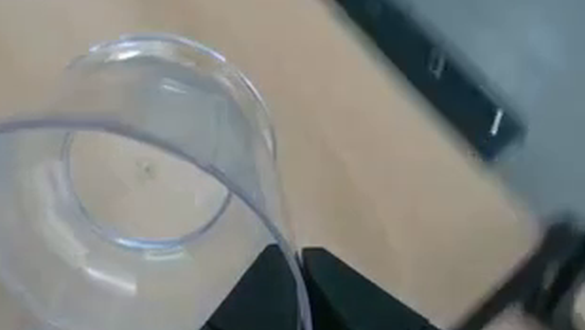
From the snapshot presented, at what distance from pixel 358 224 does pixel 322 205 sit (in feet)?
0.065

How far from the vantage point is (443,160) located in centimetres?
31.1

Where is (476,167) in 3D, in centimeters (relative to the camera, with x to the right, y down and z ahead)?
(9.0, 0.1, 31.1)

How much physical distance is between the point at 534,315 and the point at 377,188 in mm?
197

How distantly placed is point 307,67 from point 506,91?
1112 mm

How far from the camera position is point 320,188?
307 mm

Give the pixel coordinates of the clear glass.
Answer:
(76, 249)

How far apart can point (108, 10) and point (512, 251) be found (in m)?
0.238

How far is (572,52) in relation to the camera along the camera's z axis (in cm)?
135.9

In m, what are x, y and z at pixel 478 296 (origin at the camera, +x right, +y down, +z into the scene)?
(0.088, 0.063, 0.300)

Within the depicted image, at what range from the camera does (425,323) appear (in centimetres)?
7.8

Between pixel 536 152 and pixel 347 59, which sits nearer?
pixel 347 59

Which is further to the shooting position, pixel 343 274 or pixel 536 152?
pixel 536 152

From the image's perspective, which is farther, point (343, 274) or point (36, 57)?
point (36, 57)

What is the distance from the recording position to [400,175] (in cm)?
30.9

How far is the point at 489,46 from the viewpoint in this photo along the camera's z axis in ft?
4.438

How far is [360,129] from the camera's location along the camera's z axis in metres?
0.313

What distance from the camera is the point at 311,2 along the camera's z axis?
12.78 inches
